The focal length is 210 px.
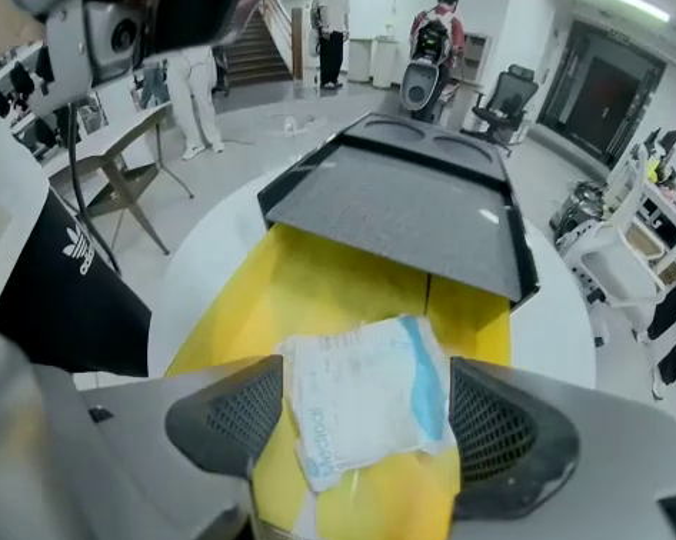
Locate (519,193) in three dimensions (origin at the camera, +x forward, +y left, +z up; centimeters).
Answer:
(152.9, -168.0, 69.4)

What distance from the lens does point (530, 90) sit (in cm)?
137.4

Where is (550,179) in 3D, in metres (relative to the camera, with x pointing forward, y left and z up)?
(1.739, -2.542, 1.058)

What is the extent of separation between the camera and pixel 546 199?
1495 mm

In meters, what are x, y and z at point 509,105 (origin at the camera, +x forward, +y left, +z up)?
(1.643, -1.976, 1.926)

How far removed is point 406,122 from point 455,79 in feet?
8.588

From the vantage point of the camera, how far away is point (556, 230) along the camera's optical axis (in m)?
1.131

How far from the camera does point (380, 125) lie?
0.249 meters

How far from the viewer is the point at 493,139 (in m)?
1.990

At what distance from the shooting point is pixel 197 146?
1844 millimetres

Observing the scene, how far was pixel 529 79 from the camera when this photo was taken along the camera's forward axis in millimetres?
1344

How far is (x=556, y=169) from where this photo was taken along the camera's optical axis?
6.329 ft

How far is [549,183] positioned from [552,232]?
1093mm

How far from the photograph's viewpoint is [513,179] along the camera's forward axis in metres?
1.675
